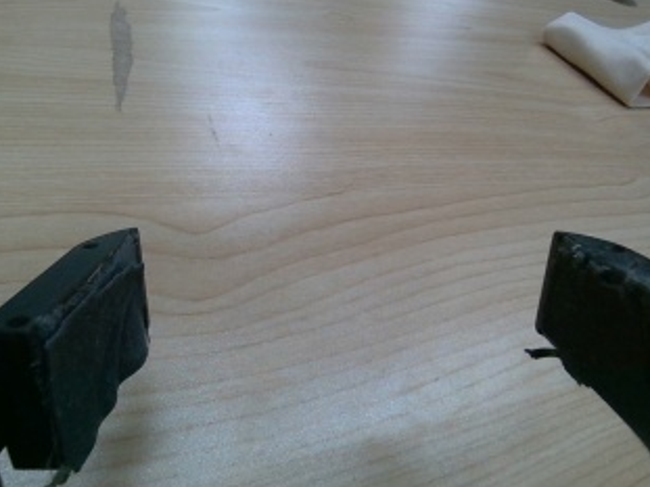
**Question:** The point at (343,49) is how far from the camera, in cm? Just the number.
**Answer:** 25.1

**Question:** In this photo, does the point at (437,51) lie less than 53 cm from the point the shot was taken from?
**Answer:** Yes

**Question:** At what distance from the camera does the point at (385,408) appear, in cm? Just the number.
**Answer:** 12.1

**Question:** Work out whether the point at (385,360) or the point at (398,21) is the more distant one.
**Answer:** point at (398,21)

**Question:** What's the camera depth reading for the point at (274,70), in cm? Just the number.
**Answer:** 21.9

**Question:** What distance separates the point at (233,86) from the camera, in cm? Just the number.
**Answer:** 20.1

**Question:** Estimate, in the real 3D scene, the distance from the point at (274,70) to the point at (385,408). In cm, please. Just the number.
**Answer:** 16.6

